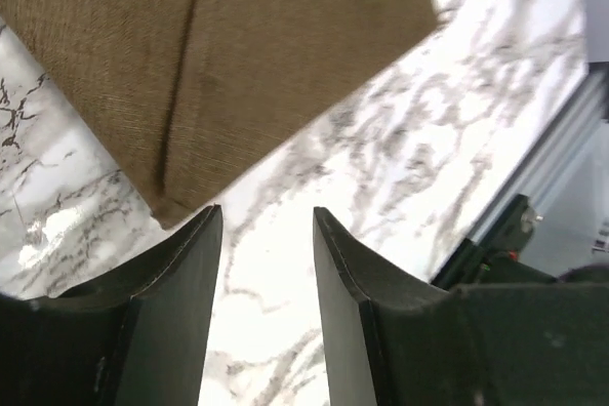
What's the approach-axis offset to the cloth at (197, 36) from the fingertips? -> ~7.5 centimeters
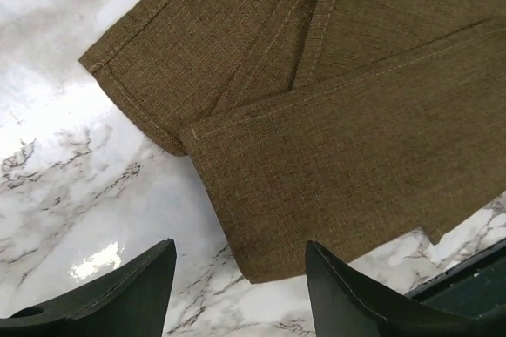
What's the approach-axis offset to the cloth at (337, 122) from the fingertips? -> ~8.2 centimeters
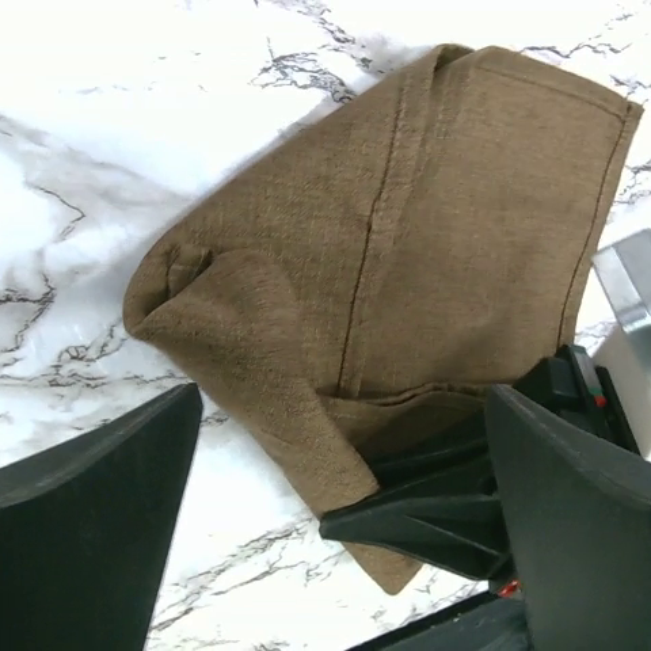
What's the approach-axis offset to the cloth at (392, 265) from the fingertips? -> ~9.1 centimeters
